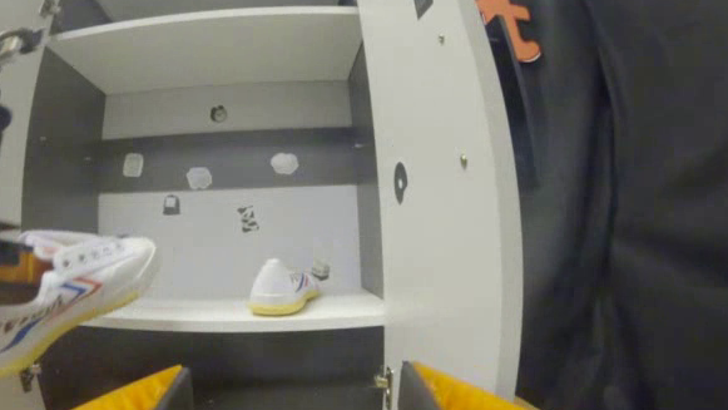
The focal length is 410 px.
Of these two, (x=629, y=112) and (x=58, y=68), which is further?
(x=629, y=112)

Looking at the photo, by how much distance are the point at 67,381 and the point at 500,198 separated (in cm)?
63.3

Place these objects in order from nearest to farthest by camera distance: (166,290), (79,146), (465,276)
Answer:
1. (465,276)
2. (79,146)
3. (166,290)

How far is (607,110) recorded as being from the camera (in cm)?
100.7

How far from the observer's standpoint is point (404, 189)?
37.0 centimetres

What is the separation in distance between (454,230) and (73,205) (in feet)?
2.009

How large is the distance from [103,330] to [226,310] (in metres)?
0.327

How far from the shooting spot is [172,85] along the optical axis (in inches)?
27.31

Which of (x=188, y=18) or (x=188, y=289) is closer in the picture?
(x=188, y=18)

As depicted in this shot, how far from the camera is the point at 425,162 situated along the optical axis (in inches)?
12.38

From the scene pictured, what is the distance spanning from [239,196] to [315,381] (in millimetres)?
406

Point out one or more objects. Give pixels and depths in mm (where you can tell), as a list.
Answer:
- shelved shoe [281,286]: 448 mm
- carried shoe [57,296]

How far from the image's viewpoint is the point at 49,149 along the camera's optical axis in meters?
0.464

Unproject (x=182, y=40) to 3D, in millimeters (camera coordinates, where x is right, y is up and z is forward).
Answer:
(-270, 292, 524)

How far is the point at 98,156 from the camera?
648mm

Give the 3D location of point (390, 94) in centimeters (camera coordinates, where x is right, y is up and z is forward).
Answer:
(2.9, 12.7, 39.4)

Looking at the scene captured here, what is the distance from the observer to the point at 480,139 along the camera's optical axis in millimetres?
225

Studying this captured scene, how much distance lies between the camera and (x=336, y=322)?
439mm
